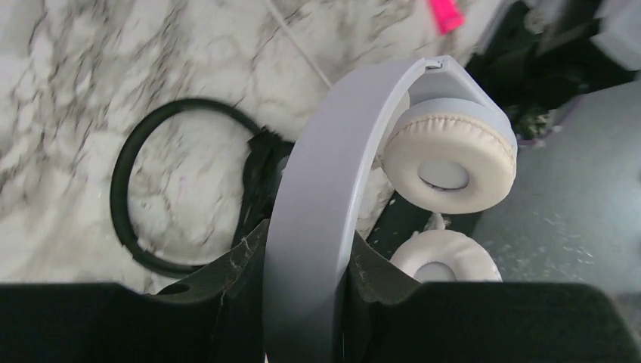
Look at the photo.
Input: What's the distance from my viewpoint to pixel [506, 157]?
a) 1.7 cm
b) 17.8 cm
c) 3.8 cm
d) 8.2 cm
Output: b
Input: What's the distance from my viewpoint to pixel [481, 138]?
a) 75.8 cm
b) 28.3 cm
c) 46.3 cm
d) 17.2 cm
Output: d
Input: What's the distance from my viewpoint to pixel [615, 255]?
a) 51.0 cm
b) 29.2 cm
Output: a
Input: What's the distance from my viewpoint to pixel [143, 172]?
a) 52.5 cm
b) 8.5 cm
c) 15.6 cm
d) 28.7 cm
Output: d
Input: What's the distance from my viewpoint to pixel [597, 274]?
a) 33.4 cm
b) 22.3 cm
c) 75.1 cm
d) 50.1 cm
Output: d
Input: What's the distance from my viewpoint to pixel [107, 69]?
a) 50.5 cm
b) 27.1 cm
Output: b
Input: What's the range from the camera to pixel [170, 293]?
a) 12.4 cm
b) 6.4 cm
Output: b
Input: What's the distance between pixel [143, 172] and pixel [506, 157]?
a) 15.2 cm
b) 8.2 cm
c) 4.5 cm
d) 28.0 cm
Output: d
